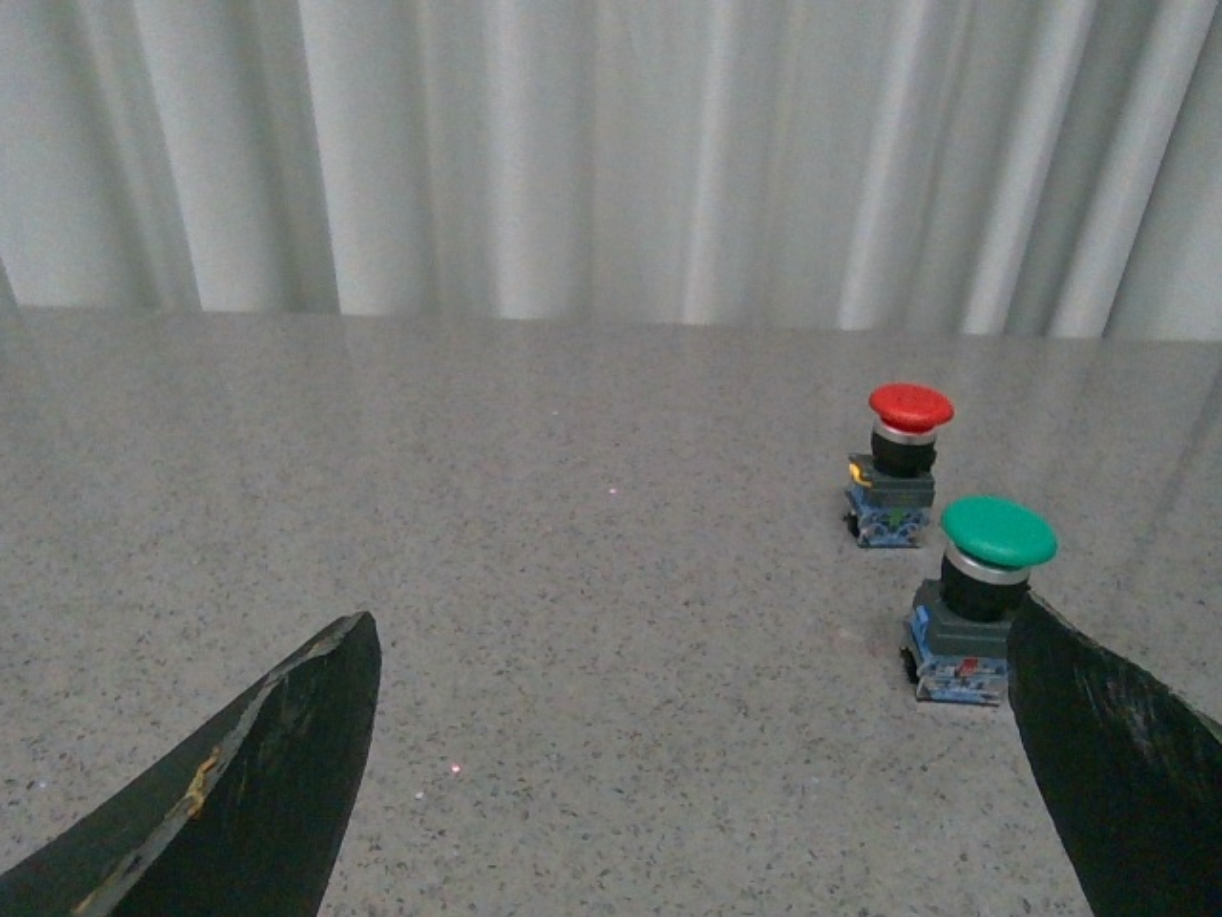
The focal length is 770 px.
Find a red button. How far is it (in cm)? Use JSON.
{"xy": [909, 409], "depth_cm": 34.7}
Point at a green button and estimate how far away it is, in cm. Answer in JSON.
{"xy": [995, 530], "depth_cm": 26.1}
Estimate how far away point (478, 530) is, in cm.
38.9
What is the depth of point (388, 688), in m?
0.292
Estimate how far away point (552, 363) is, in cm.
60.1
